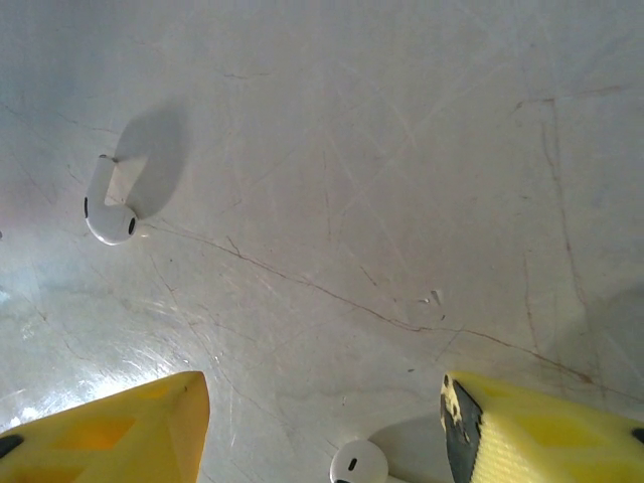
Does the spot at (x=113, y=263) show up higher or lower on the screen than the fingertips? Higher.
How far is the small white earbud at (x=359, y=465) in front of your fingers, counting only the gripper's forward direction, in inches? Roughly 0.2 in.
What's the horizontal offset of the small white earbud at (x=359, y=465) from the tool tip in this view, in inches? Right: 0.4 in.
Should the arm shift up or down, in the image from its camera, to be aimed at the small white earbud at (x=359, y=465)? Down.
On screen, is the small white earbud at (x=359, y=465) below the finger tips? Yes.
